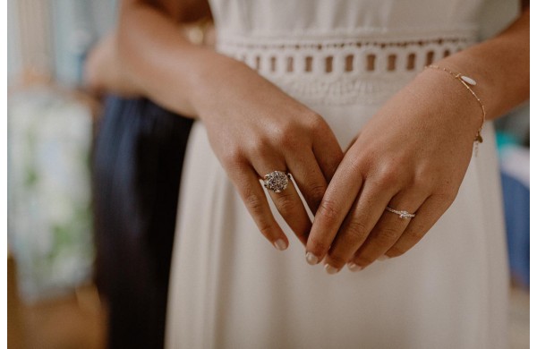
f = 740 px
Q: When you look at this picture and think about how far things are from the camera, which would you say is nearer, the spot at (x=285, y=131) or the spot at (x=489, y=251)? Reply in plain English.
A: The spot at (x=285, y=131) is closest.
Q: Based on this photo, what's the distance between the spot at (x=353, y=66) and the gold chain bracelet @ (x=467, y=86)? In m, please. Reply in plain English.
A: ~0.104 meters
Q: How far back from the lens is the gold chain bracelet @ (x=467, y=86)? In m, please. Reply in plain English.
A: 0.477 meters or so.
Q: The spot at (x=299, y=135) is how far from the camera? In m, please. Reply in plain English.
A: 0.459 meters, roughly.
Q: How far is the spot at (x=353, y=66) from where the picture was taken? In m, please. Reply in plain English.
A: It's 0.555 meters away.
Q: dist the spot at (x=285, y=131) to the spot at (x=299, y=135)? In m, please. Reply in plain English.
A: I get 0.009 meters.
